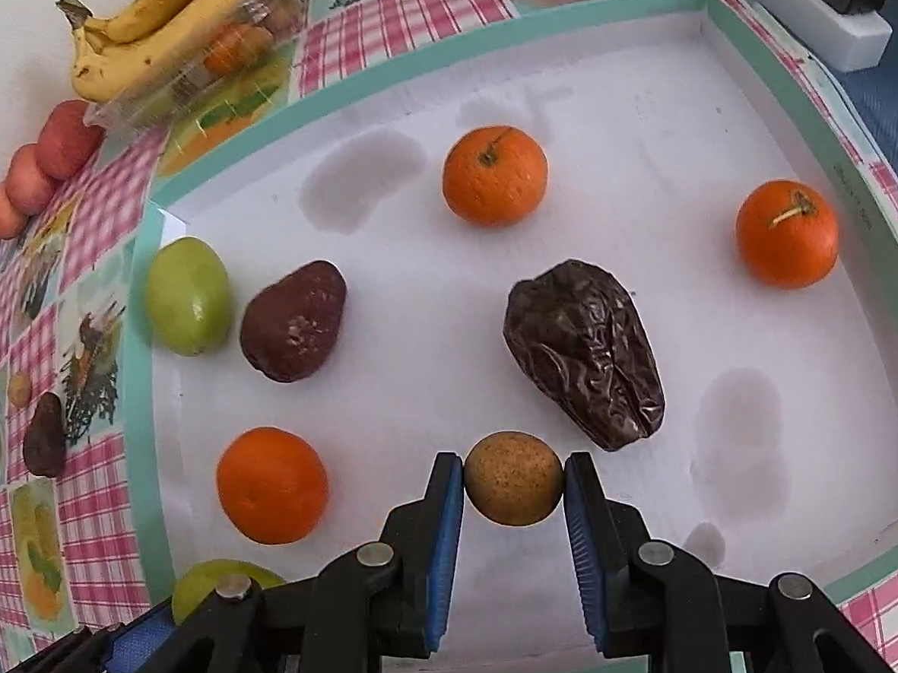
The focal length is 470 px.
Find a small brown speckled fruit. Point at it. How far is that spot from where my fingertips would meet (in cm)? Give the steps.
Where the fingertips would meet: at (512, 475), depth ≈ 12.9 cm
Small brown speckled fruit: at (512, 476), depth ≈ 11.3 cm
Ahead = object depth - fingertip depth = 11.3 - 12.9 = -1.6 cm
Right of the fingertips ≈ 0.0 cm
Down from the fingertips ≈ -0.4 cm
Straight-line distance = sqrt(ahead^2 + right^2 + down^2) = sqrt((-1.6)^2 + 0.0^2 + (-0.4)^2) = 1.6 cm
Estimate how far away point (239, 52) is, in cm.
23.0
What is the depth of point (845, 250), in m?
0.137
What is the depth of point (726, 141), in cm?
15.9
